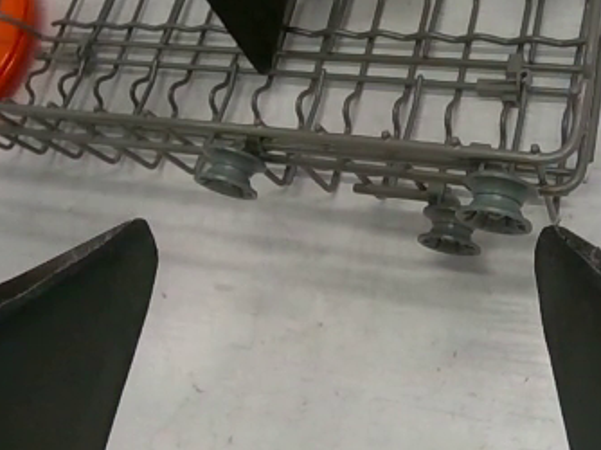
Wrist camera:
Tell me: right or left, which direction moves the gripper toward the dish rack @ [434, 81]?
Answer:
right
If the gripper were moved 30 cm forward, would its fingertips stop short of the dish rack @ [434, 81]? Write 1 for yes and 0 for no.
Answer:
0
